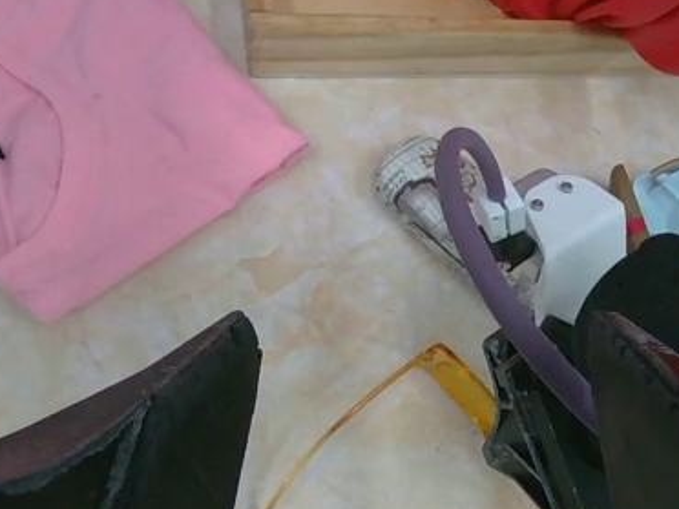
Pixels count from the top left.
Prompt: Determine if the light blue cloth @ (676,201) is positioned left of the end effector.
[A] Yes
[B] No
Response: B

